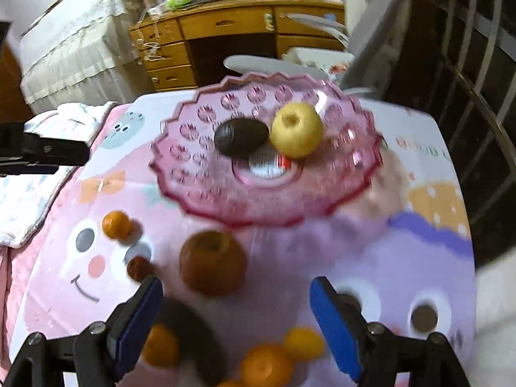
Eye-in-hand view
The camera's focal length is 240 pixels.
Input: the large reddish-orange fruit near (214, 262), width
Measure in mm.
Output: Looks like 61 mm.
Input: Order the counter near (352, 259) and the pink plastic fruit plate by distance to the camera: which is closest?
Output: The counter, it seems.
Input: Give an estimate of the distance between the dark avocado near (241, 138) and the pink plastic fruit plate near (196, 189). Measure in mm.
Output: Best guess: 86 mm.
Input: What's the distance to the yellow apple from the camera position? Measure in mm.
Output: It's about 260 mm away.
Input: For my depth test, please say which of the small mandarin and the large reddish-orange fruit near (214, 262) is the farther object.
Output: It would be the small mandarin.
